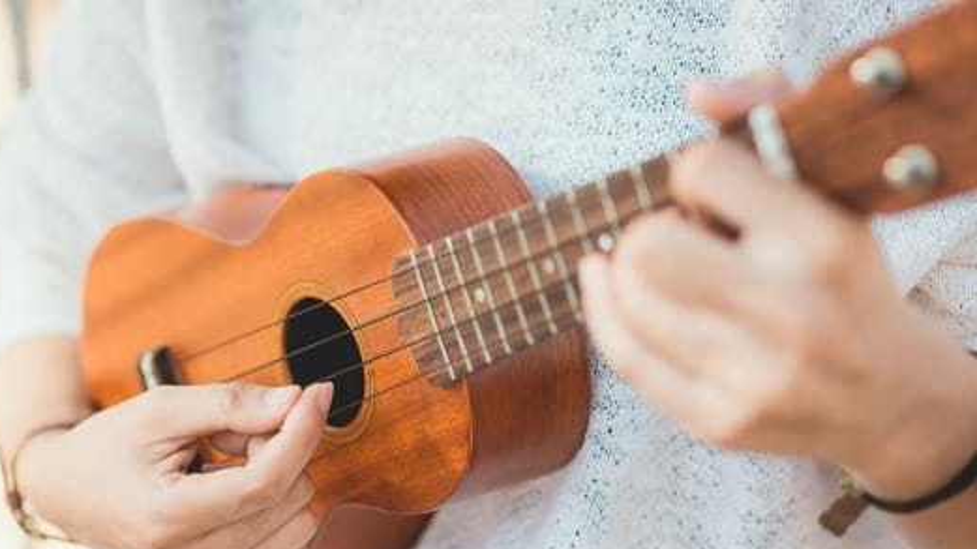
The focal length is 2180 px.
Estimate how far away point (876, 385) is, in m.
0.763
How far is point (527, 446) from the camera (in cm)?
98.8
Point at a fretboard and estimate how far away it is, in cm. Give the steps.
Pixel: (514, 272)
Edges: (407, 343), (670, 160)
Apparent size = √((670 - 407)² + (343 - 160)²) = 320 px
Real size ≈ 13.0 cm
Distance = focal length × real size / apparent size = 2180 × 13.0 / 320 = 88.6 cm
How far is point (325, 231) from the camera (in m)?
1.045
